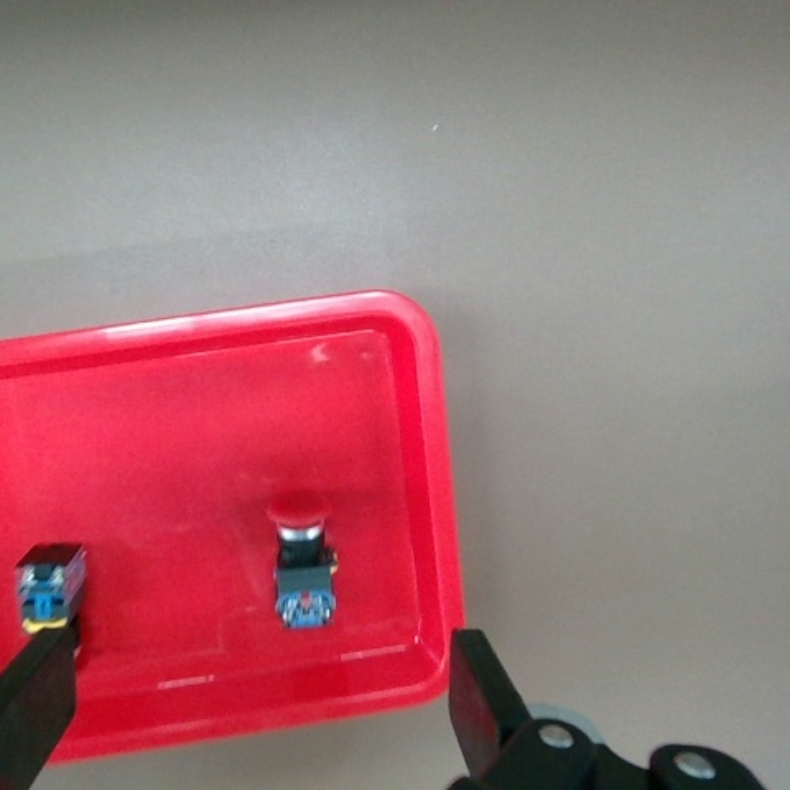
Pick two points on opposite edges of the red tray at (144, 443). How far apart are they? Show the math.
Physical span ≈ 25.9 cm
Edge pixels: (136, 325), (194, 739)
Apparent span = √((194 − 136)² + (739 − 325)²) = 418 px
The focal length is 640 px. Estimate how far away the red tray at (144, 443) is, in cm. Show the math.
Distance from the camera = focal length × physical span / apparent span = 640 × 25.9 / 418 = 39.7 cm
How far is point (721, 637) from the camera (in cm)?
44.5
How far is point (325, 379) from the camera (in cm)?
39.3
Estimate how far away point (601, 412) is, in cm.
41.0
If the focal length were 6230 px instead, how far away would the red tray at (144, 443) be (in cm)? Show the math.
Distance from the camera = focal length × physical span / apparent span = 6230 × 25.9 / 418 = 386.0 cm
